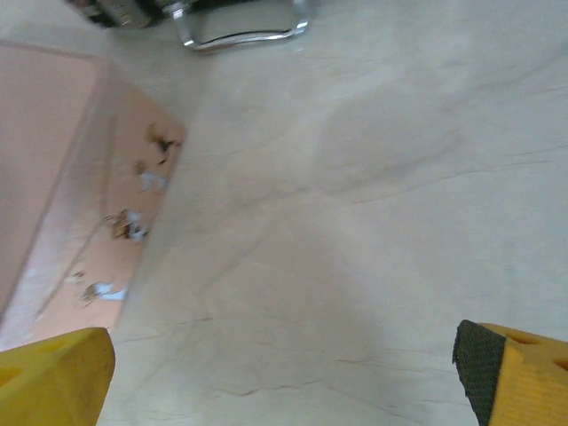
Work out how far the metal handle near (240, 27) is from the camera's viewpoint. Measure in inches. 10.9 inches from the camera.
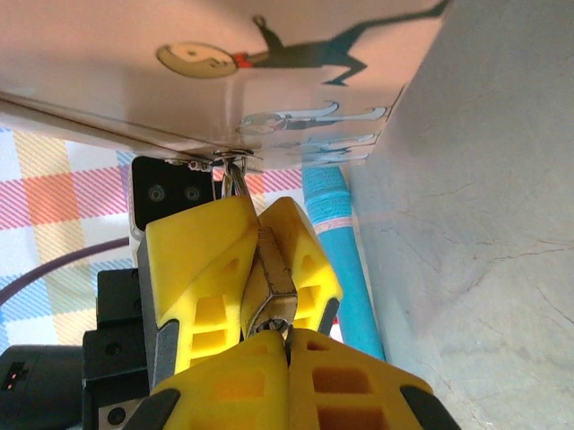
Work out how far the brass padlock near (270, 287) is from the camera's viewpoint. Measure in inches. 3.5 inches from the camera.
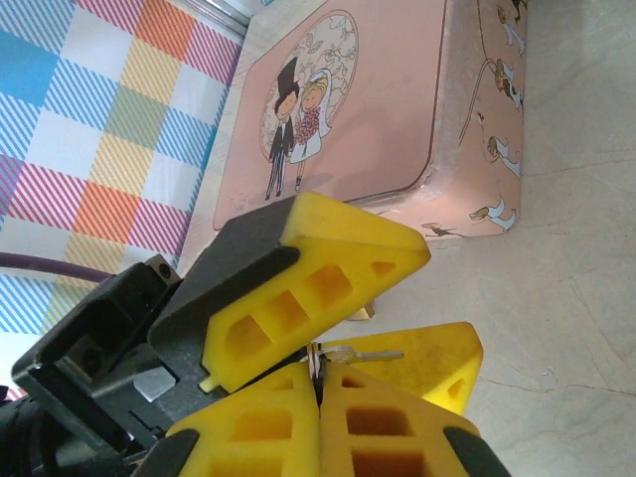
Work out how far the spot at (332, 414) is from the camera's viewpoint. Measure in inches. 2.6 inches from the camera.
